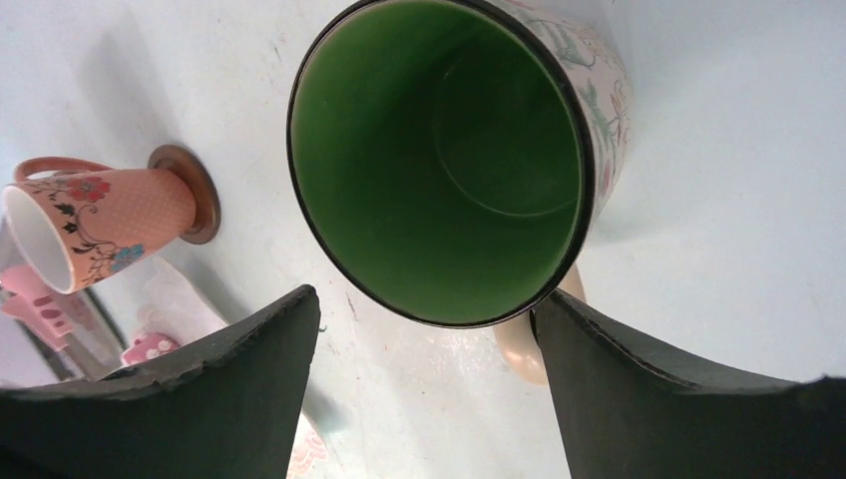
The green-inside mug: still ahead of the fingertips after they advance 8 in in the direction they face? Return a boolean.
False
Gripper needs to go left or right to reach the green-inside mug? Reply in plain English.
Measured against the claw, the green-inside mug lies right.
